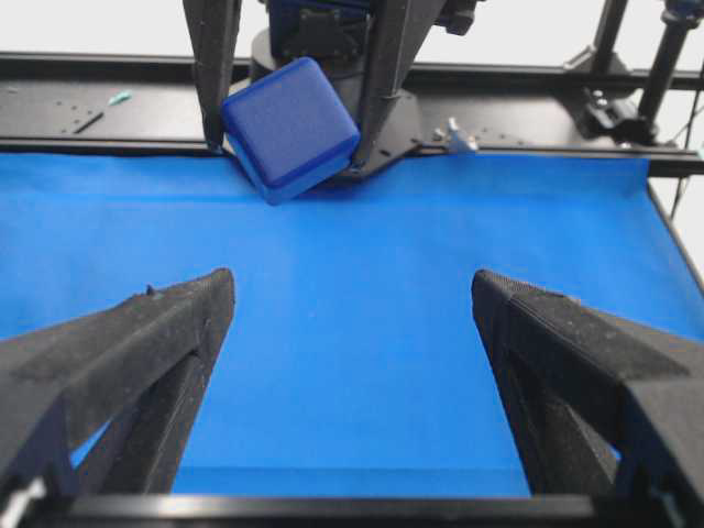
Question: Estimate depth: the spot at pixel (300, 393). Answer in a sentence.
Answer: In camera coordinates, the spot at pixel (300, 393) has a depth of 46.6 cm.

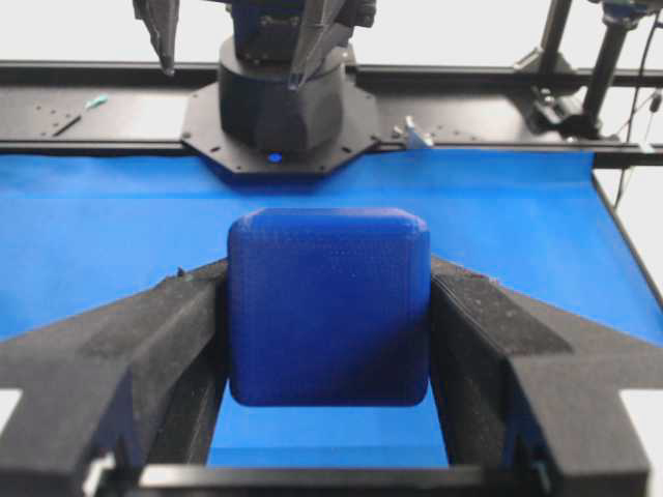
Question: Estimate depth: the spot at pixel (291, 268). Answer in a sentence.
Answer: In camera coordinates, the spot at pixel (291, 268) has a depth of 13.4 cm.

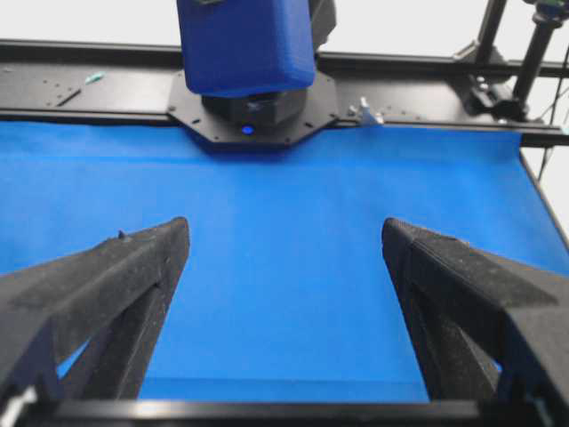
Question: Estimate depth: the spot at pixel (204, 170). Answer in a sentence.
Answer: In camera coordinates, the spot at pixel (204, 170) has a depth of 60.6 cm.

